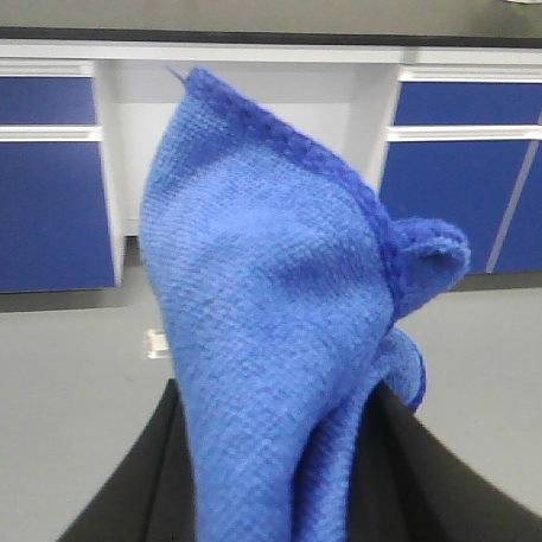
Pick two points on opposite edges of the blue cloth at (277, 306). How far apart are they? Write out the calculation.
Physical size ≈ 6.6 cm
Endpoints: (196, 539), (331, 153)
Apparent size = √((331 − 196)² + (539 − 153)²) = 409 px
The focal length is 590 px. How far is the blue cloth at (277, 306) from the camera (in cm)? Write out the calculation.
Depth = focal length × physical size / apparent size = 590 × 6.6 / 409 = 9.5 cm
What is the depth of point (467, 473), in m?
0.082
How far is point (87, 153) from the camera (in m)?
1.365
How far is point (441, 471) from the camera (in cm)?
8.1
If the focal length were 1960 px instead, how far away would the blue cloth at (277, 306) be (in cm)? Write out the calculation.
Depth = focal length × physical size / apparent size = 1960 × 6.6 / 409 = 31.6 cm
